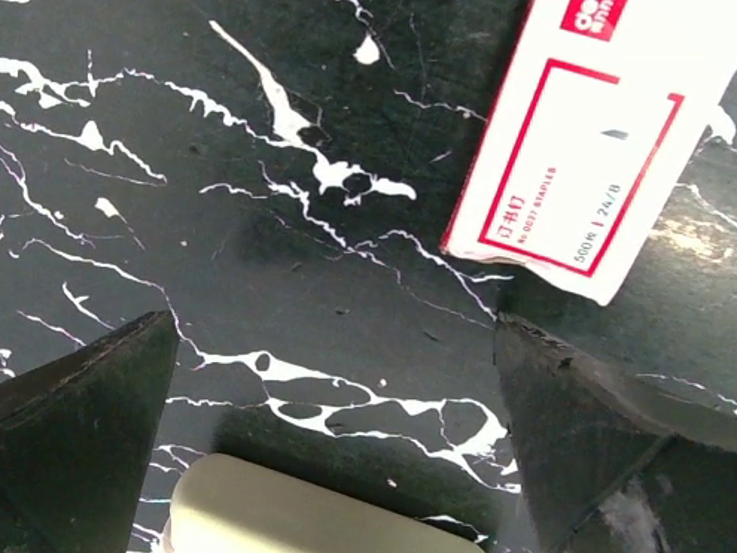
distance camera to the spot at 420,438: 179 millimetres
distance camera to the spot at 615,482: 88 millimetres
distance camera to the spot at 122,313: 184 millimetres
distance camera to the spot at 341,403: 179 millimetres
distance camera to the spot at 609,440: 89 millimetres
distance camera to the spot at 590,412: 96 millimetres
